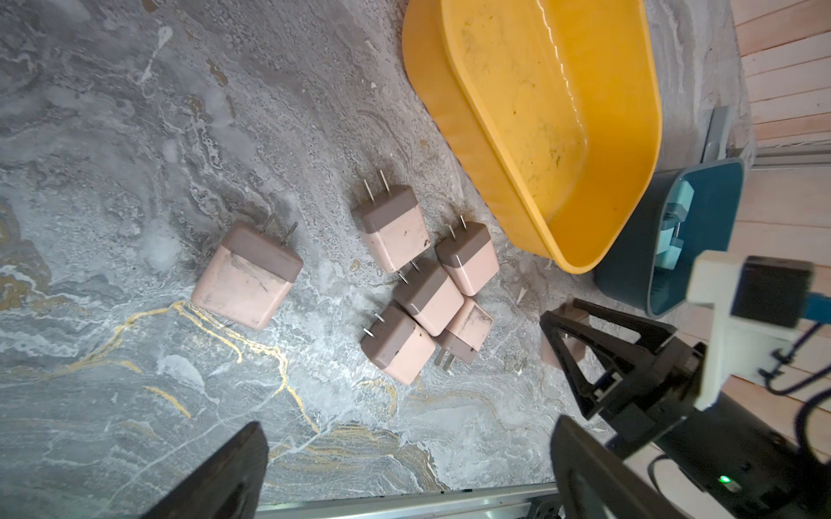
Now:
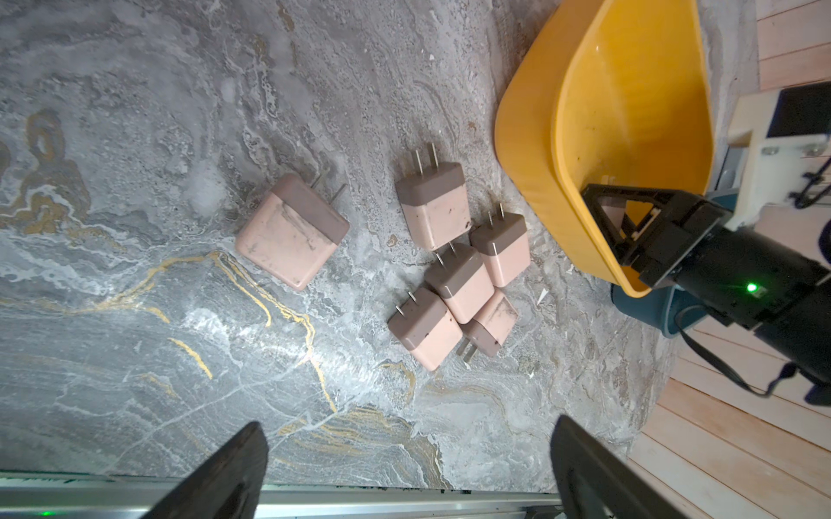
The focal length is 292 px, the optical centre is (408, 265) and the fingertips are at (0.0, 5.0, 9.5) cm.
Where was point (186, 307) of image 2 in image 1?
[156, 356]
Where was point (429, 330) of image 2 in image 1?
[399, 348]
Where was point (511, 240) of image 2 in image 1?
[475, 250]
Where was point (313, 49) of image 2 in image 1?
[250, 98]
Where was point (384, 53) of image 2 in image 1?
[322, 90]
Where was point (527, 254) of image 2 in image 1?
[495, 260]
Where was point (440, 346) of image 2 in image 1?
[412, 361]
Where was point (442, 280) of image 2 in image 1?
[408, 298]
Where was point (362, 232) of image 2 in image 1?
[323, 262]
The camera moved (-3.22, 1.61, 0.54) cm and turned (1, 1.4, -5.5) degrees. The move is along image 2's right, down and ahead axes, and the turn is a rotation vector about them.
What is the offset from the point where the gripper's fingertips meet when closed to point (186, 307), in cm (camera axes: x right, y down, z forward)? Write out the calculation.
Same point in image 1: (156, 356)
Lens distortion: small
Without the rotation = (156, 356) rotated by (-1, -1.4, 5.5) degrees = (134, 338)
Parallax in x = 134 − 186 = -52 px
Pixels from centre = 134 − 408 = -274 px
Depth = (focal length × move right − pixels from centre × move ahead) ÷ parallax = (292 × (-3.22) − (-274) × 0.54) ÷ (-52) = (-940.24 − (-147.96)) ÷ (-52) = -792.28 ÷ (-52) = 15.2 cm
Right of the camera ≈ -11.6 cm
Down from the camera ≈ 2.0 cm
Offset = (right, down, depth) − fingertips = (-11.6, 2.0, 15.2) − (0.0, 5.0, 9.5) = (-11.6, -3.0, 5.7) cm
Between the fingers? no
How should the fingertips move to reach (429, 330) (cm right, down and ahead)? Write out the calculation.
Same point in image 1: (399, 348)
Lens distortion: small
Without the rotation = (399, 348) rotated by (-1, -1.4, 5.5) degrees = (384, 352)
Parallax in x = 384 − 429 = -45 px
Pixels from centre = 384 − 408 = -24 px
Depth = (focal length × move right − pixels from centre × move ahead) ÷ parallax = (292 × (-3.22) − (-24) × 0.54) ÷ (-45) = (-940.24 − (-12.96)) ÷ (-45) = -927.28 ÷ (-45) = 20.6 cm
Right of the camera ≈ 1.6 cm
Down from the camera ≈ 4.3 cm
Offset = (right, down, depth) − fingertips = (1.6, 4.3, 20.6) − (0.0, 5.0, 9.5) = (1.6, -0.7, 11.1) cm
Between the fingers? no
